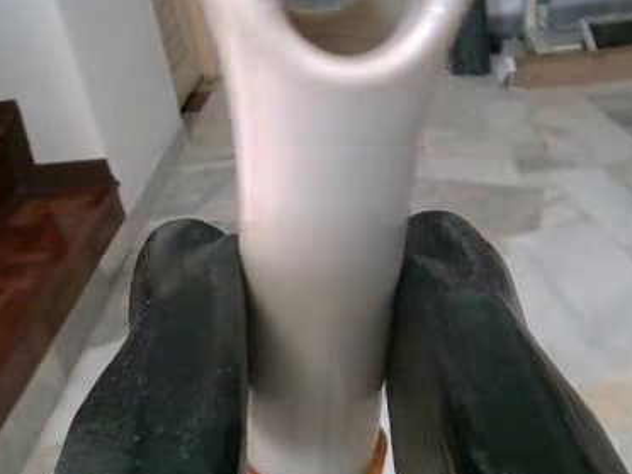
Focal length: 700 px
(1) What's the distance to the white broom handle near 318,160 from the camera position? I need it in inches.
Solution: Looks like 2.7 inches.
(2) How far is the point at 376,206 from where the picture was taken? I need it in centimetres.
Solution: It's 7.5 centimetres away.
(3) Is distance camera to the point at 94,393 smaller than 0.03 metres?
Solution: no
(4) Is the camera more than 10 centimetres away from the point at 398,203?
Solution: no
